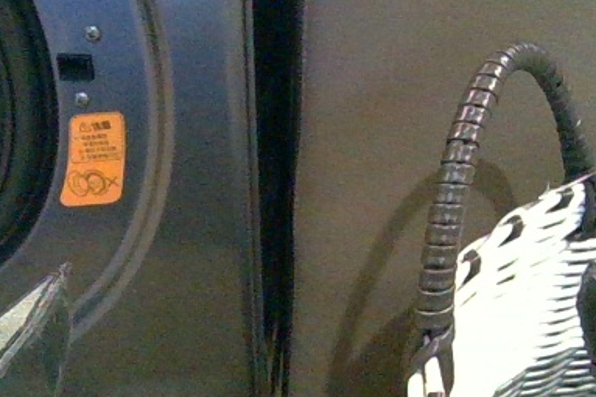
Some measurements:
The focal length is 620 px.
(1) For this image, determine the depth of the basket at pixel (x=523, y=333). (Unit: inches) Roughly is fine. Don't use digits.
Solution: twelve inches
(2) Say whether the arm needs to shift left or right to align with the basket at pixel (x=523, y=333).
Solution: right
(3) If I want the jaws centered on the basket at pixel (x=523, y=333) vertically in the wrist view, how far up or down do I go, in inches? Roughly is fine. Don't use digits.
Solution: down by seven inches
